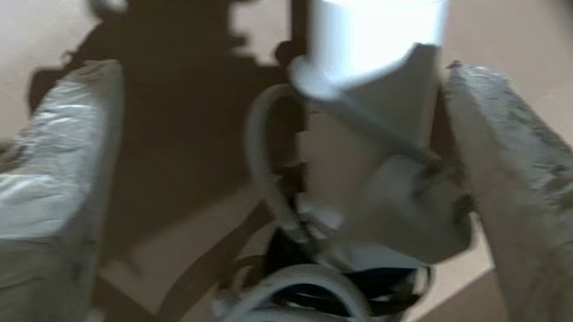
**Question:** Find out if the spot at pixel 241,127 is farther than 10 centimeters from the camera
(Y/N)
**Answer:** Y.

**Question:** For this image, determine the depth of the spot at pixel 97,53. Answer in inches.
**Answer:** Around 6.6 inches.

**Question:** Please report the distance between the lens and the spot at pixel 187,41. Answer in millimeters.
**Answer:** 171 millimeters or so.

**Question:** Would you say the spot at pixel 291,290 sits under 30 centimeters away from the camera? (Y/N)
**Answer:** Y.

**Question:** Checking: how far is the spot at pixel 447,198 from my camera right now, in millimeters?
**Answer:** About 137 millimeters from the camera.

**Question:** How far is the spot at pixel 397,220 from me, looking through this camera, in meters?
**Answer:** About 0.134 meters from the camera.

